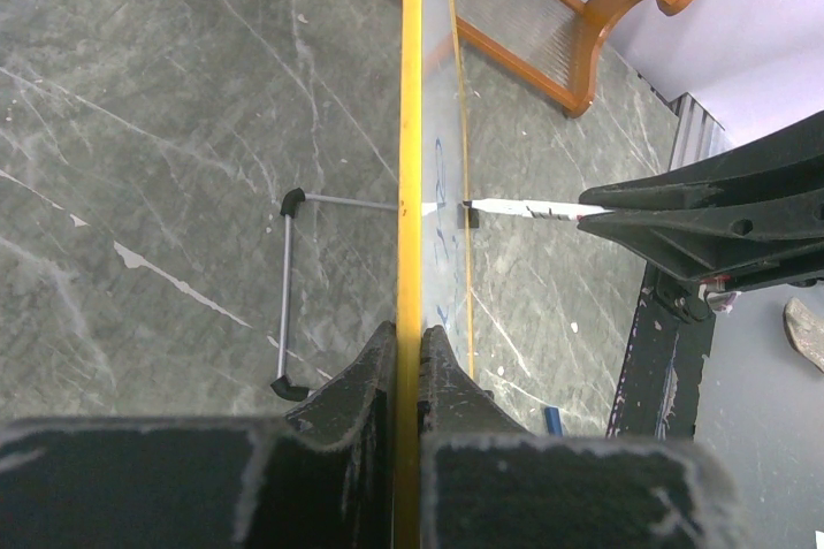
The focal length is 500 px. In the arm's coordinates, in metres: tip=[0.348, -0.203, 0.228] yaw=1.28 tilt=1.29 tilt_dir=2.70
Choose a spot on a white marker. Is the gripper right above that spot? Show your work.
White marker: at (580, 210)
Where the gripper would land: (266, 402)
Gap right in the picture ≈ 0.127 m
Gap up in the picture ≈ 0.100 m
Picture right, in the arm's axes = (cos(yaw), sin(yaw)) = (cos(1.28), sin(1.28)) = (0.287, 0.958)
Picture up, in the arm's axes = (-sin(yaw), cos(yaw)) = (-0.958, 0.287)
Move = gap right × picture right + gap up × picture up = 0.127 × (0.287, 0.958) + 0.100 × (-0.958, 0.287) = (-0.059, 0.150) m
Target = tip + move = (0.348, -0.203) + (-0.059, 0.150) = (0.289, -0.053) m
Distance to move = √((-0.059)² + 0.150²) = 0.161 m
Lined up (within 0.02 m)? 0.161 ≥ 0.02, so no
